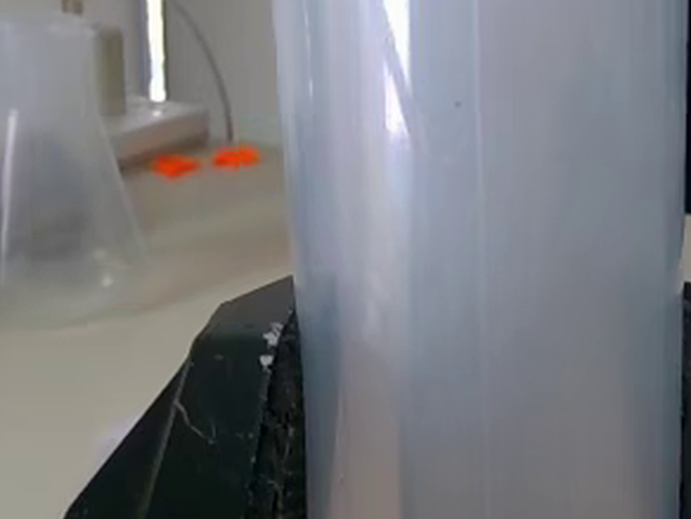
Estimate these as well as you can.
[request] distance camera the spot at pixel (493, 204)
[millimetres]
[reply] 72
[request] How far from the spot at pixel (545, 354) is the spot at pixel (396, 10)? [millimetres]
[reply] 29
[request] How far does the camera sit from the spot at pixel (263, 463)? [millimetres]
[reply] 70
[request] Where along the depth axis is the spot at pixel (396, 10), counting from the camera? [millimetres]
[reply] 72
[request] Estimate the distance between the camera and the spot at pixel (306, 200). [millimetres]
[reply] 81
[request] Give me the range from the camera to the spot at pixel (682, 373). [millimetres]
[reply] 84
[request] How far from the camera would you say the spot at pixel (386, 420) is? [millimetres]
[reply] 77
